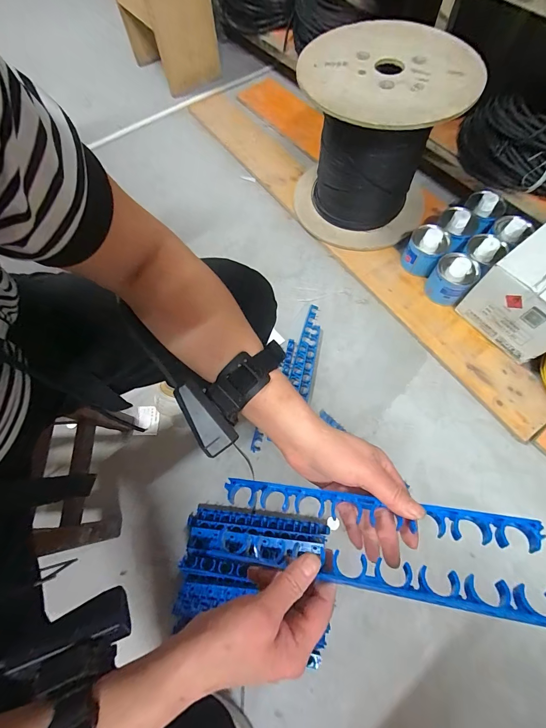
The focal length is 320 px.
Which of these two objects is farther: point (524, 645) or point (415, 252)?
point (415, 252)

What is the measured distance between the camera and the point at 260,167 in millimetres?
1057

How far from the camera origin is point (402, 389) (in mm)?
770

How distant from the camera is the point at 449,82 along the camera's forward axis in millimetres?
660

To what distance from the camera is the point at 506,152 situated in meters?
0.807

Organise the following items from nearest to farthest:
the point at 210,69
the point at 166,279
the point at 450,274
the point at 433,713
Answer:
the point at 166,279 → the point at 433,713 → the point at 450,274 → the point at 210,69

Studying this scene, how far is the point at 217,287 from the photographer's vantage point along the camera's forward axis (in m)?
0.287

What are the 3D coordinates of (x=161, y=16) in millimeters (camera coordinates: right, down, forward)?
(-370, -1157, 1067)

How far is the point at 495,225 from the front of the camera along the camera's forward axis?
0.842 meters

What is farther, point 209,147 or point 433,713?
point 209,147

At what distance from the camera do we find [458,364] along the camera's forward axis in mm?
774

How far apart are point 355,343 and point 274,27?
1.235 meters

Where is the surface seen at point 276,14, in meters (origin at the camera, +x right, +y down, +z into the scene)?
(0.014, -1.241, 1.139)

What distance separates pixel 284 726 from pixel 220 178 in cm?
132.9

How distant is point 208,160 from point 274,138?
0.896 feet

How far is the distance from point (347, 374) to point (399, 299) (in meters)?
0.250

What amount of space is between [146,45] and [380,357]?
1.564 metres

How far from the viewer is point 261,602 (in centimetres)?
21.5

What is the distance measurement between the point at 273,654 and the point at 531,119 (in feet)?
3.665

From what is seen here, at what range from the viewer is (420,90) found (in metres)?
0.657

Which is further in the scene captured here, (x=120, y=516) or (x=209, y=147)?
(x=209, y=147)

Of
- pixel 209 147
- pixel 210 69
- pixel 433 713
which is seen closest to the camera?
pixel 433 713

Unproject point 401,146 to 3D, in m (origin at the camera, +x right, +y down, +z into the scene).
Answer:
(0.276, -0.467, 0.690)
